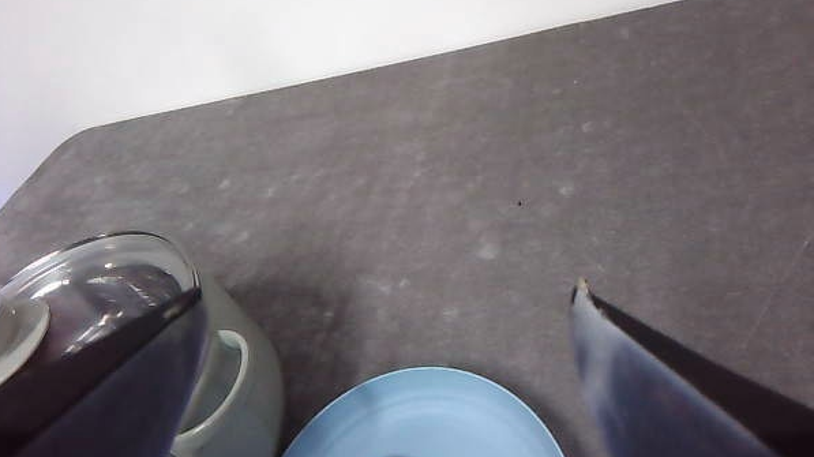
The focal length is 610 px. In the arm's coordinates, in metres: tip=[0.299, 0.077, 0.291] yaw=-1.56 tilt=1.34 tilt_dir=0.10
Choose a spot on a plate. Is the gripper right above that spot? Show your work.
Plate: at (460, 434)
Spot straight below the gripper: below the picture
Gap right in the picture ≈ -0.040 m
Gap up in the picture ≈ 0.138 m
Picture right, in the arm's axes = (cos(yaw), sin(yaw)) = (cos(-1.56), sin(-1.56)) = (0.011, -1.000)
Picture up, in the arm's axes = (-sin(yaw), cos(yaw)) = (1.000, 0.011)
Move = gap right × picture right + gap up × picture up = -0.040 × (0.011, -1.000) + 0.138 × (1.000, 0.011) = (0.138, 0.042) m
New position = tip + move = (0.299, 0.077) + (0.138, 0.042) = (0.437, 0.119) m
Distance to move = √(0.138² + 0.042²) = 0.144 m
Lined up (within 0.02 m)? 0.144 ≥ 0.02, so no
